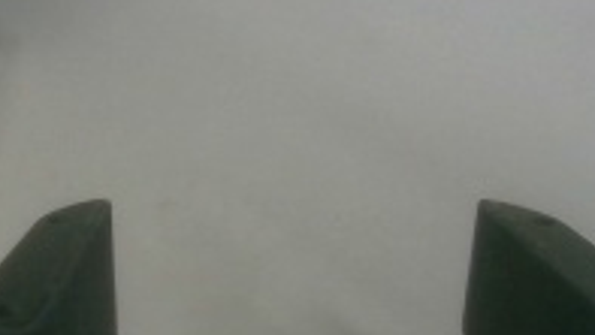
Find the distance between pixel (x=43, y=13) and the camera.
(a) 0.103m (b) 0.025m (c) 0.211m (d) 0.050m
(c)

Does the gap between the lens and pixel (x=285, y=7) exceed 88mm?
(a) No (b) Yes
(b)

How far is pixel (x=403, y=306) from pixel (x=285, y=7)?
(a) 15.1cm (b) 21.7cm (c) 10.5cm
(c)

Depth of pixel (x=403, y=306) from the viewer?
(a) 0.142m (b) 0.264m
(a)

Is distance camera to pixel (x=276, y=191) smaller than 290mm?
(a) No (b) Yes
(b)

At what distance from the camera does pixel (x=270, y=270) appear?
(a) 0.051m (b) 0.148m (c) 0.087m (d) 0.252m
(b)

